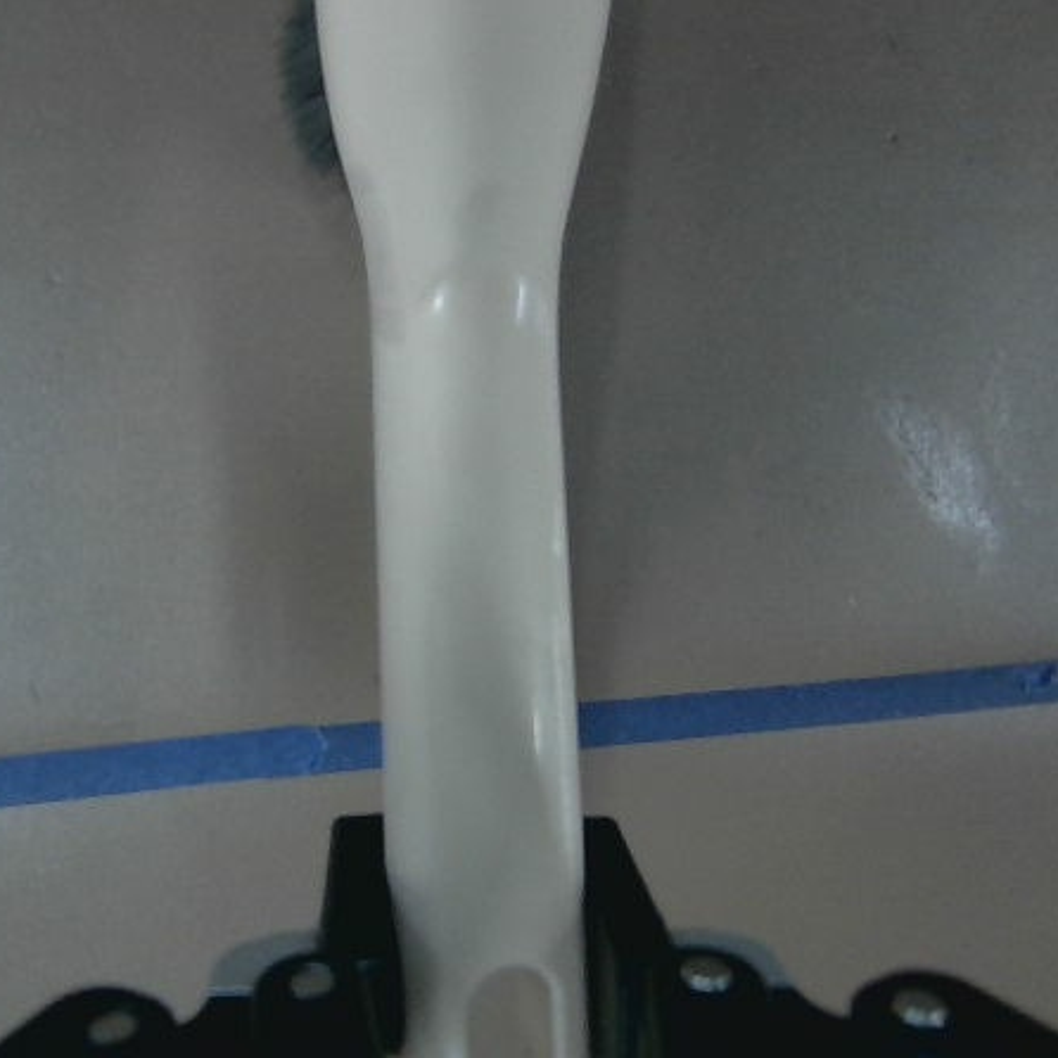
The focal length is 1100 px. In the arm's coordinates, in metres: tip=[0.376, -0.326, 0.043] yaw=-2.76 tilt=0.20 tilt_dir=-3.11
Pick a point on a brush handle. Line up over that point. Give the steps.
Brush handle: at (459, 24)
Going straight down, the gripper lands at: (472, 885)
Offset right in the image ≈ -0.002 m
Offset up in the image ≈ 0.115 m
Image right, in the arm's axes = (cos(yaw), sin(yaw)) = (cos(-2.76), sin(-2.76)) = (-0.928, -0.372)
Image up, in the arm's axes = (-sin(yaw), cos(yaw)) = (0.372, -0.928)
Move = offset right × image right + offset up × image up = -0.002 × (-0.928, -0.372) + 0.115 × (0.372, -0.928) = (0.045, -0.106) m
Target = tip + move = (0.376, -0.326) + (0.045, -0.106) = (0.421, -0.432) m
Length of the move = √(0.045² + (-0.106)²) = 0.115 m
Lined up already (within 0.02 m)? 0.115 ≥ 0.02, so no
